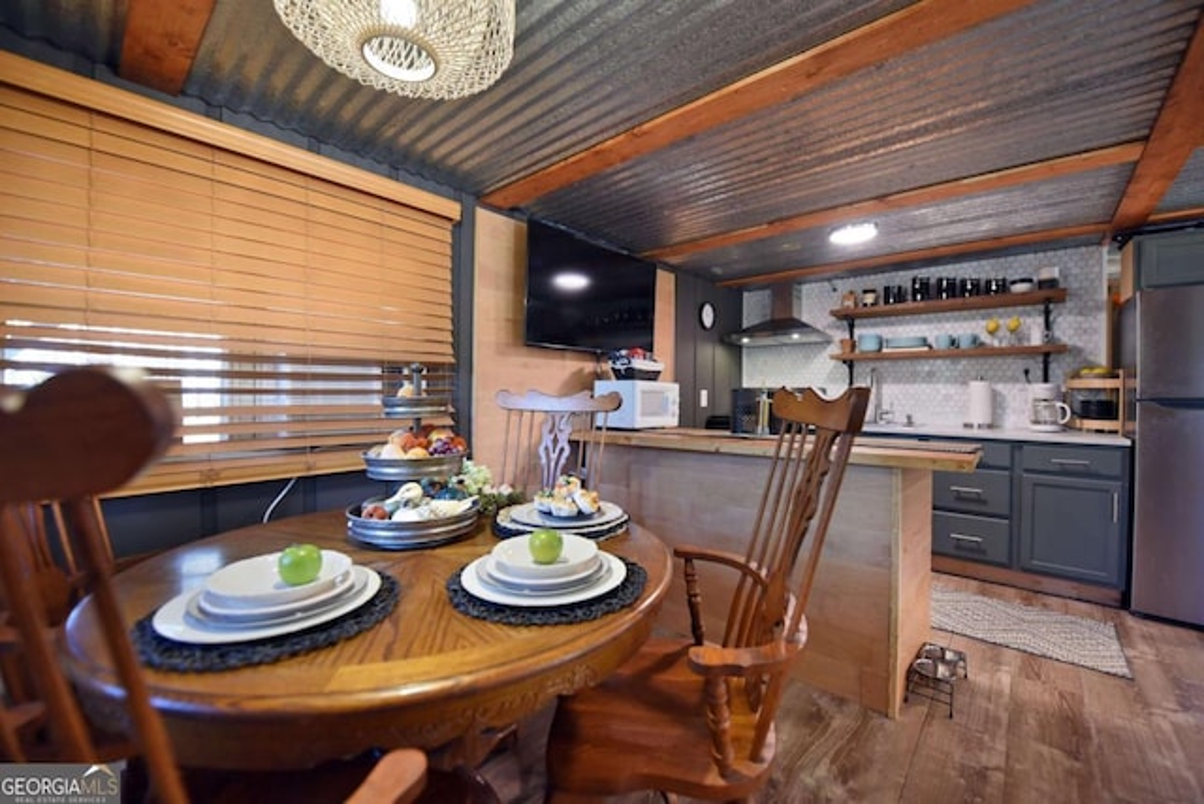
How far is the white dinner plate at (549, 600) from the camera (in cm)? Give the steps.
Endpoints: (459, 582), (626, 577)
Actual size ≈ 31.3 cm
Apparent size = √((626 − 459)² + (582 − 577)²) = 167 px
Focal length ≈ 490 px
Distance = focal length × actual size ÷ apparent size = 490 × 31.3 ÷ 167 = 91.8 cm
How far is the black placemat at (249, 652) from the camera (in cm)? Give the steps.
Endpoints: (136, 650), (398, 601)
Actual size ≈ 39.5 cm
Apparent size = √((398 − 136)² + (650 − 601)²) = 267 px
Distance = focal length × actual size ÷ apparent size = 490 × 39.5 ÷ 267 = 72.5 cm
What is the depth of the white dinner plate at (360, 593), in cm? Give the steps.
Endpoints: (151, 624), (378, 592)
Actual size ≈ 35.7 cm
Apparent size = √((378 − 151)² + (624 − 592)²) = 229 px
Distance = focal length × actual size ÷ apparent size = 490 × 35.7 ÷ 229 = 76.4 cm
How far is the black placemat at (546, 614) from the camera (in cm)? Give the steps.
Endpoints: (448, 599), (643, 590)
Actual size ≈ 35.3 cm
Apparent size = √((643 − 448)² + (599 − 590)²) = 195 px
Distance = focal length × actual size ÷ apparent size = 490 × 35.3 ÷ 195 = 88.7 cm
